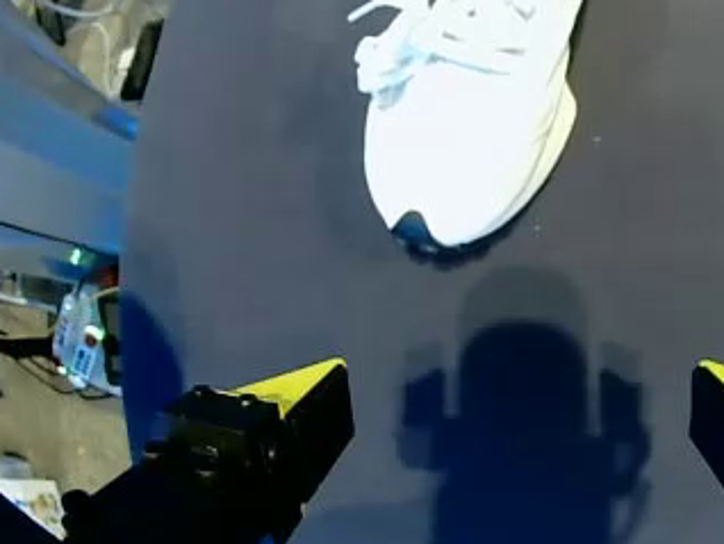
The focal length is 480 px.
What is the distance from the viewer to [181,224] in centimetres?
33.1

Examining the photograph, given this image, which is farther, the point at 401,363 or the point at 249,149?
the point at 249,149

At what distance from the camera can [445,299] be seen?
26.3cm

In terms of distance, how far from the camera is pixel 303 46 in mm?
312

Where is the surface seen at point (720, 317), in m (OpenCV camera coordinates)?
(0.191, 0.033, 0.208)

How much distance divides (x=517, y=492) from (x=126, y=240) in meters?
0.324

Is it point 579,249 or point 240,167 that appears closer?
point 579,249

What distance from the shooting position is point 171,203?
13.25 inches

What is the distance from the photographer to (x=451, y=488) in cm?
25.4

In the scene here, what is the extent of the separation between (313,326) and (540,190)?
156 millimetres

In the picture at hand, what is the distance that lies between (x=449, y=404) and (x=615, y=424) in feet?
0.302

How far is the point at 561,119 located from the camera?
232 mm

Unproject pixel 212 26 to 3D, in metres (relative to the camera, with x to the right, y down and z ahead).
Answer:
(-0.137, -0.188, 0.347)

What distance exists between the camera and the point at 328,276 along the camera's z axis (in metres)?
0.287

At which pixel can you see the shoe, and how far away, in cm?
[483, 21], 20.0 cm

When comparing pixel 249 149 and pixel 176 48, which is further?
pixel 176 48

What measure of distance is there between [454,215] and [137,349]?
26.4 cm

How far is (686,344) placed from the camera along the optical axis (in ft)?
0.705
